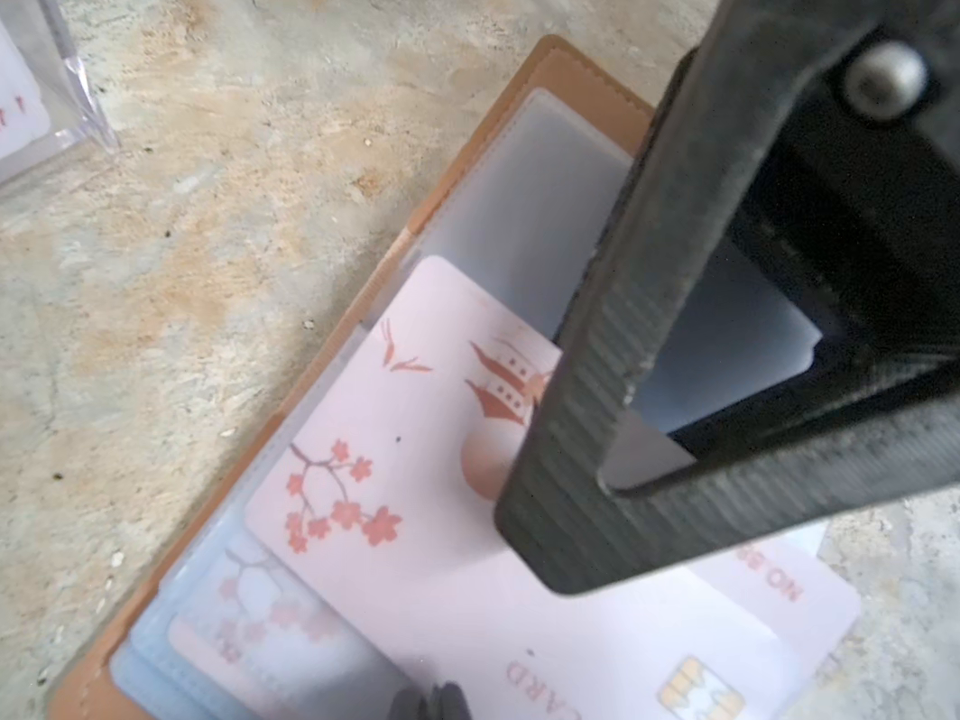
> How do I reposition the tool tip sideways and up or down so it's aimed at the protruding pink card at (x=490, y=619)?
1.0 cm right, 0.8 cm up.
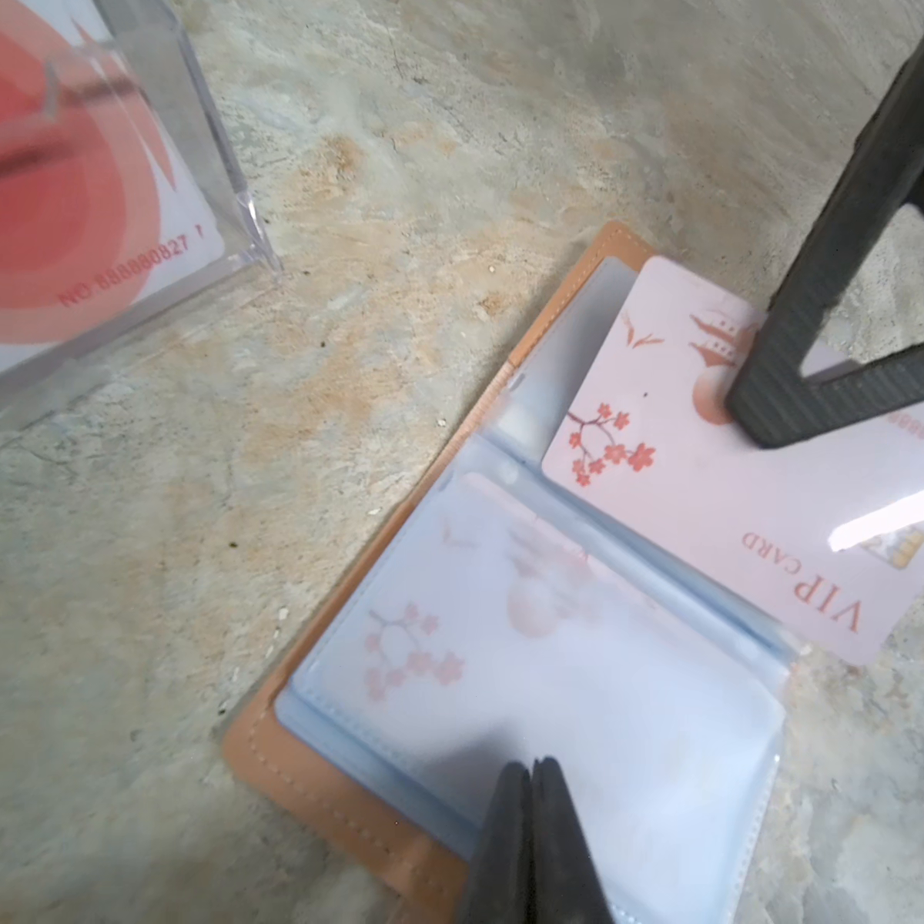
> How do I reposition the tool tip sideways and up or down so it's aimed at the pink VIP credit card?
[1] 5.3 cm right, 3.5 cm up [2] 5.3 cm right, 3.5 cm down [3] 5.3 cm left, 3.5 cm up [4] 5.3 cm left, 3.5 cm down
1
